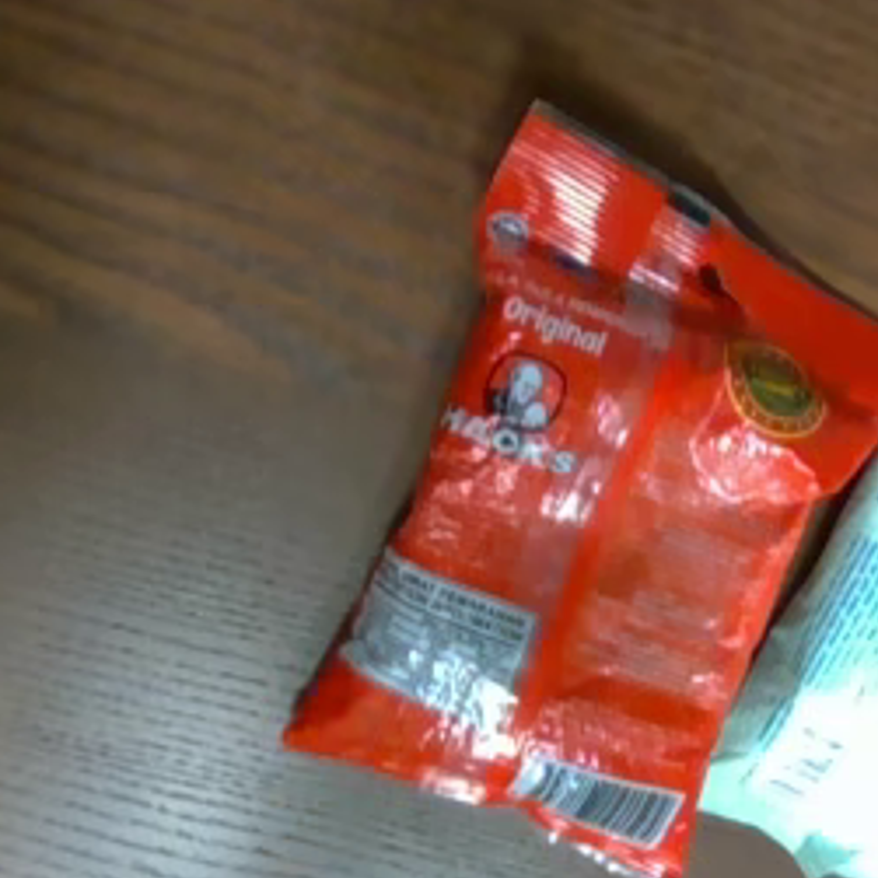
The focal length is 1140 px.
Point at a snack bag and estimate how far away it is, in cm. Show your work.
Pixel: (676, 386)
Edge pixels: (498, 801), (723, 216)
Size in pixels = sqrt((723 - 498)^2 + (801 - 216)^2) = 627 px
Real size: about 15.1 cm
Distance = focal length * real size / size in pixels = 1140 * 15.1 / 627 = 27.5 cm
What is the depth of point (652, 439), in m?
0.26
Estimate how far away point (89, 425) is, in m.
0.28
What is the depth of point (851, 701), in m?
0.29
